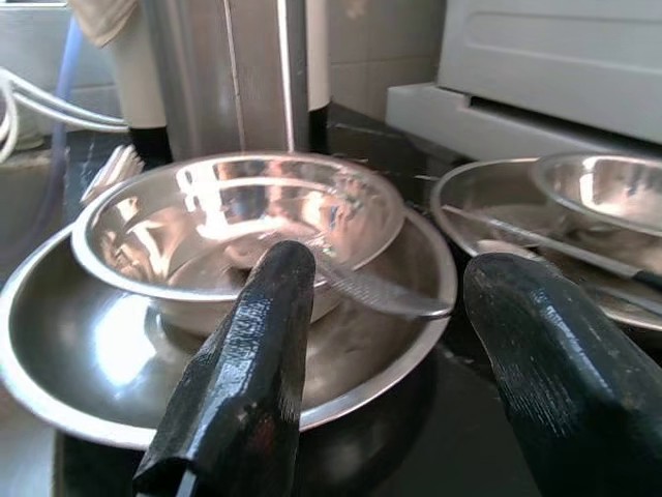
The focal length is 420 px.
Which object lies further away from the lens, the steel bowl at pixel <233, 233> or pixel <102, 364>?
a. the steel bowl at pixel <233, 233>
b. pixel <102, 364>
a.
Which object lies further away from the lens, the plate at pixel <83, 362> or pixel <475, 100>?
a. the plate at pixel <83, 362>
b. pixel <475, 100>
b.
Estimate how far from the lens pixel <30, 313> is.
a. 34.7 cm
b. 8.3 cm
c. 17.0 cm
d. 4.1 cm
c.
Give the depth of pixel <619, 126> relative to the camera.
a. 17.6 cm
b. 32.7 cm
b.
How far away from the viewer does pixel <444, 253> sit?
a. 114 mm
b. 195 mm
b.
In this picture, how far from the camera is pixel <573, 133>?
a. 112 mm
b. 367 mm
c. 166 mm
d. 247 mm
b.
